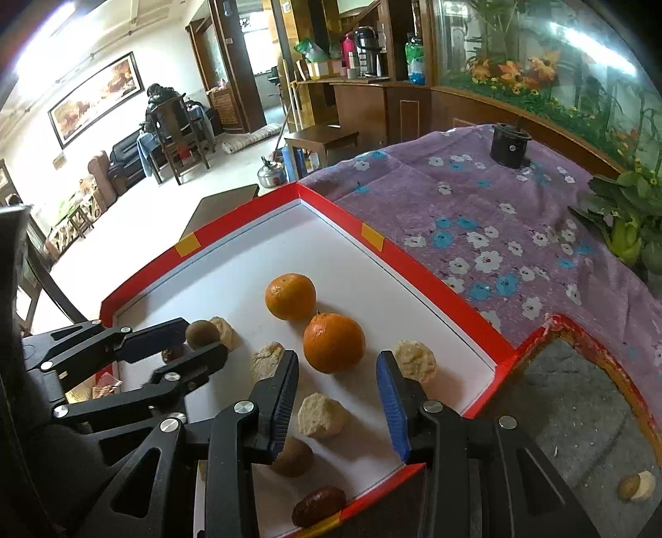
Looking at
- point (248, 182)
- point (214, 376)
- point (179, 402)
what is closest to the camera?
point (179, 402)

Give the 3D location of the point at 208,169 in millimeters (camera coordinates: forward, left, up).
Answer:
(2338, 1390, 1380)

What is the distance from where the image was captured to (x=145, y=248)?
1.610 metres

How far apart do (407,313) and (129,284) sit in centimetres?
27.1

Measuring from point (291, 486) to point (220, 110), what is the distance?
14.867 ft

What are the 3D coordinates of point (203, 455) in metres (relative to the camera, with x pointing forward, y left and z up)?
(0.061, 0.041, -0.051)

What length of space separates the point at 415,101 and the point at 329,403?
1.456 metres

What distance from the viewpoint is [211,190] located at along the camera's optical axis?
6.461ft

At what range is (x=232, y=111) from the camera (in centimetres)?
279.0

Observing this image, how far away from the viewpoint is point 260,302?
0.191 meters

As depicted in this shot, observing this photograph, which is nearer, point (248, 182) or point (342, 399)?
point (342, 399)

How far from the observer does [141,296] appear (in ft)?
0.718

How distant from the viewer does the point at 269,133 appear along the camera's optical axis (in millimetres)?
2661

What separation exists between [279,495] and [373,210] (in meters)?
0.257

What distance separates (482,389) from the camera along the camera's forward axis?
0.129 m

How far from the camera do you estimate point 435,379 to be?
0.139 metres

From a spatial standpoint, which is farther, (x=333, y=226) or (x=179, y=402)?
(x=333, y=226)

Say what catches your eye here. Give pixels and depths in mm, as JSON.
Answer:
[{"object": "red-rimmed white tray", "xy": [347, 215], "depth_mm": 207}, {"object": "purple flowered cloth", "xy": [496, 215], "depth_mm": 229}]
